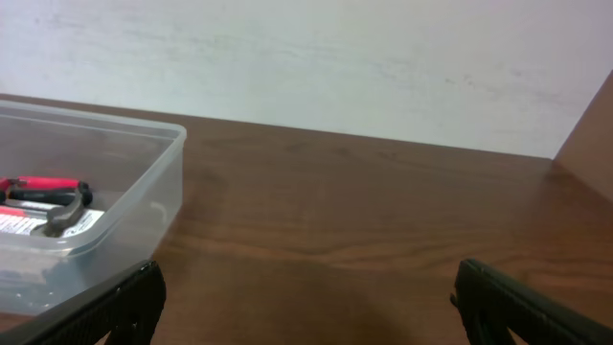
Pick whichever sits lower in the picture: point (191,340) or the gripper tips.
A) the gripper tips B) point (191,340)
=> B) point (191,340)
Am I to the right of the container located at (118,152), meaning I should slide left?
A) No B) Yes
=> B) Yes
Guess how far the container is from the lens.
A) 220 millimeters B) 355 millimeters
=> B) 355 millimeters
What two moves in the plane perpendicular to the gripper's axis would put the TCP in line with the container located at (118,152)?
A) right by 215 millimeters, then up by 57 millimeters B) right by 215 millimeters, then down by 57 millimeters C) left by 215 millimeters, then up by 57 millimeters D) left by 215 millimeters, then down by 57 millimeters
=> D) left by 215 millimeters, then down by 57 millimeters
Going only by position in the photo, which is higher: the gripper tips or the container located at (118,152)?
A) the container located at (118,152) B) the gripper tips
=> A) the container located at (118,152)
